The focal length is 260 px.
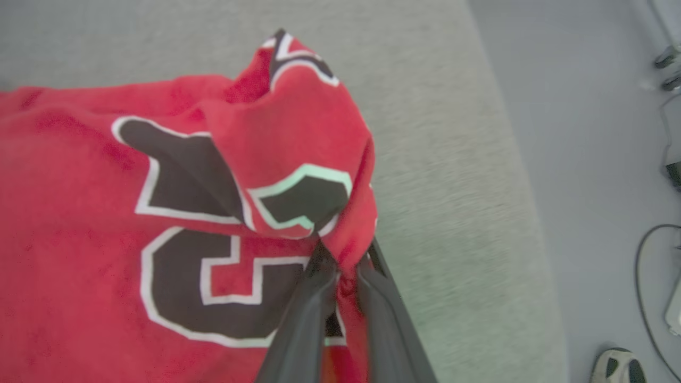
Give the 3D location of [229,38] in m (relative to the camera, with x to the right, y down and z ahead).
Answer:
(-0.069, -0.095, 0.162)

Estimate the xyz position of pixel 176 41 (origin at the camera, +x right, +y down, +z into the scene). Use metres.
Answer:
(-0.099, -0.091, 0.156)

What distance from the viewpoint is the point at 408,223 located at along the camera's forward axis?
14.4cm

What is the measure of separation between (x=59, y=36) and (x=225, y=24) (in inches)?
3.88

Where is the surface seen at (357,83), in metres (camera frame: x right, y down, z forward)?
(0.011, -0.066, 0.162)

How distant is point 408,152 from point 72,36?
0.213 metres

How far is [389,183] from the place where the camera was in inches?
5.94

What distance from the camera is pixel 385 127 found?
0.156 metres

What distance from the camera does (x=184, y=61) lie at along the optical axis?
15.4 cm

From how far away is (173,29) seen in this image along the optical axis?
0.519 feet

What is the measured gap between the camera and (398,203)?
148mm

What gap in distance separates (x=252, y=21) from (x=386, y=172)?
0.428 ft

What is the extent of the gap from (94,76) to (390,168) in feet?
0.581

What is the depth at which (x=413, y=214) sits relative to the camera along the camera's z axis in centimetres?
14.5

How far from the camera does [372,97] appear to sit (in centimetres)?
15.9

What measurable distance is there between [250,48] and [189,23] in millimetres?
43

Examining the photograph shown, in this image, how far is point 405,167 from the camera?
0.495 feet

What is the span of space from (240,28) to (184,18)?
0.117ft
